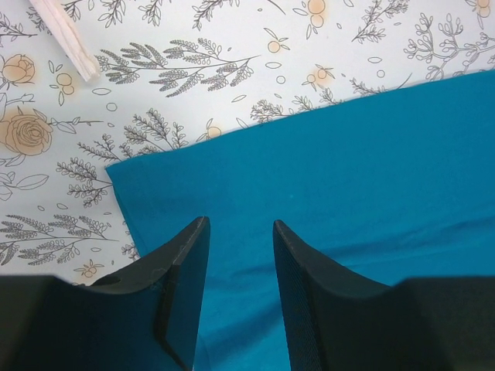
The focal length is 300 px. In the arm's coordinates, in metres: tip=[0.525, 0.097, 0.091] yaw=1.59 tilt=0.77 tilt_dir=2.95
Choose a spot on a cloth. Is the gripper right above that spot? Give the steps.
Cloth: at (382, 178)
Going straight down, the gripper lands at: (219, 200)
Gap right in the picture ≈ 0.131 m
Gap up in the picture ≈ 0.014 m
Picture right, in the arm's axes = (cos(yaw), sin(yaw)) = (cos(1.59), sin(1.59)) = (-0.019, 1.000)
Picture up, in the arm's axes = (-sin(yaw), cos(yaw)) = (-1.000, -0.019)
Move = gap right × picture right + gap up × picture up = 0.131 × (-0.019, 1.000) + 0.014 × (-1.000, -0.019) = (-0.016, 0.131) m
Goal = tip + move = (0.525, 0.097) + (-0.016, 0.131) = (0.509, 0.228) m
Length of the move = √((-0.016)² + 0.131²) = 0.132 m
Lined up (within 0.02 m)? 0.132 ≥ 0.02, so no
